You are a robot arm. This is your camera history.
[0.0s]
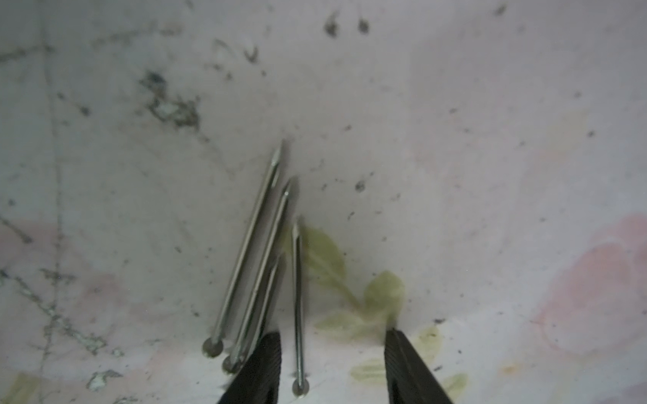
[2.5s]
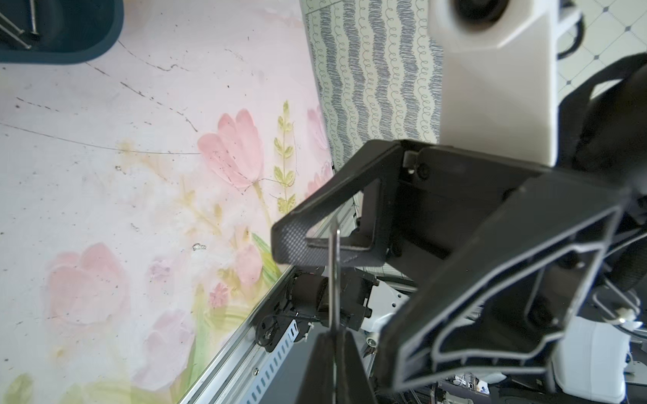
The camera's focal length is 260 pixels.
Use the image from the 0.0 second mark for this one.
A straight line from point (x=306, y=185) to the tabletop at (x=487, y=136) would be 48 millimeters long.
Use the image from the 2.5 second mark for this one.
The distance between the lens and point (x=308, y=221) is 104 millimeters.
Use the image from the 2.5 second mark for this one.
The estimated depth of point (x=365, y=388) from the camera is 67 millimeters.
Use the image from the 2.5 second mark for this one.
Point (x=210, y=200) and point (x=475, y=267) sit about 320 millimeters from each other.
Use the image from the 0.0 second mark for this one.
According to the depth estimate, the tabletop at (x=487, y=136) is 63 millimeters from the camera.
